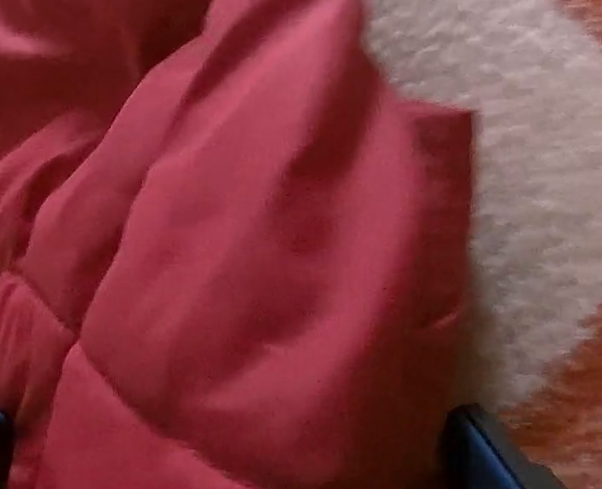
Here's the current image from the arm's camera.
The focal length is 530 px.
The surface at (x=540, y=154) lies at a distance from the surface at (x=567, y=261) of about 2.5 cm.
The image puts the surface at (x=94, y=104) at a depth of 11.3 cm.
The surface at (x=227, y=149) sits 7.9 cm from the camera.
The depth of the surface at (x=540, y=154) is 10.8 cm.
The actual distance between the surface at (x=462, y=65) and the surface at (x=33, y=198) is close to 10.8 cm.
